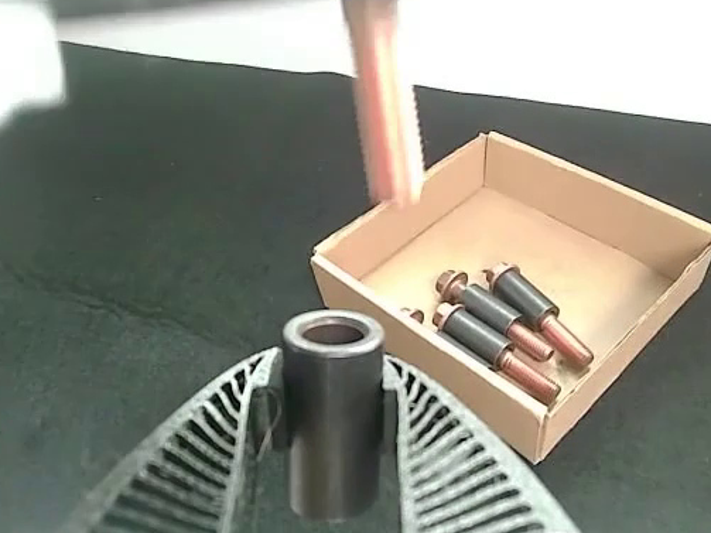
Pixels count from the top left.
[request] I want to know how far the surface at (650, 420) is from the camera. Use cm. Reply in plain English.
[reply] It's 31.6 centimetres away.
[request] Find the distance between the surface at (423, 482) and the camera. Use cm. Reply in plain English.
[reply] Approximately 9.5 centimetres.
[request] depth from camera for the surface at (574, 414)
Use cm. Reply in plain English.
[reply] It's about 30.3 centimetres away.
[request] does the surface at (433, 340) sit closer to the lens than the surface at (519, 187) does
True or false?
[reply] True
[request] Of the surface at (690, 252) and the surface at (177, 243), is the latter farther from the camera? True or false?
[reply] True
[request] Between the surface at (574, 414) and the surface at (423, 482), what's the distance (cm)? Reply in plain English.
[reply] Somewhere around 23.0 centimetres.
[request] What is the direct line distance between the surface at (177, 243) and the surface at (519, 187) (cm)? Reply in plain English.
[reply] Roughly 24.9 centimetres in a straight line.
